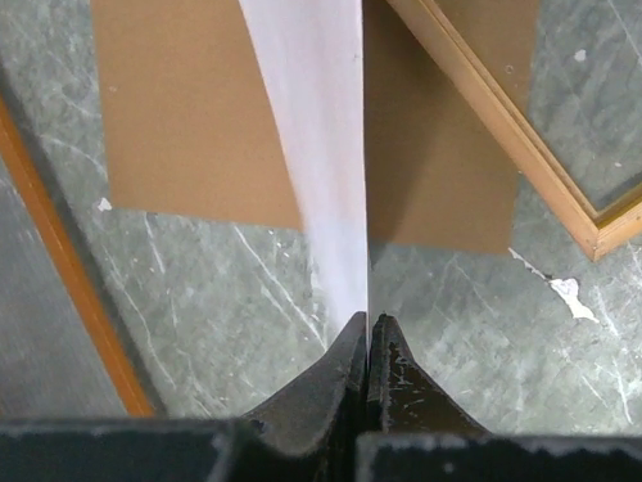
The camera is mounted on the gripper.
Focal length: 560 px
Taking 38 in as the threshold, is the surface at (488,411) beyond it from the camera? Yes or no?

no

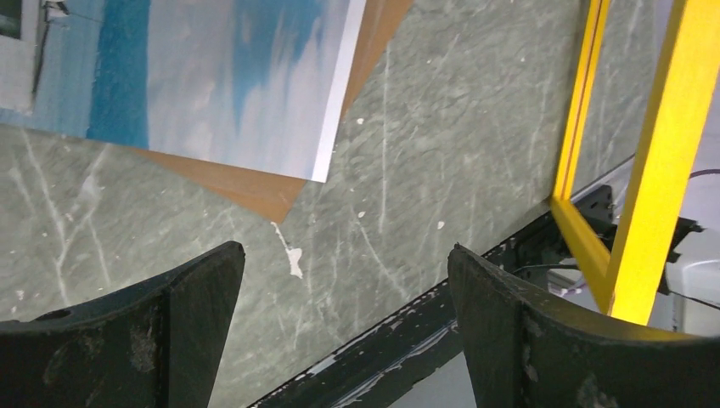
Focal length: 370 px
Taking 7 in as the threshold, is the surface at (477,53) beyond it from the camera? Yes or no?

yes

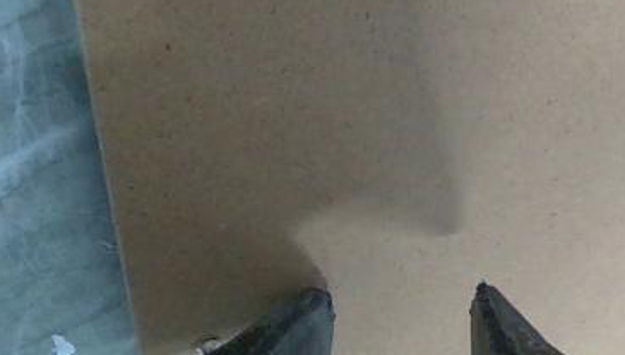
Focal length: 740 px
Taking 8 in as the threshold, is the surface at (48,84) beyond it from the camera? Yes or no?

no

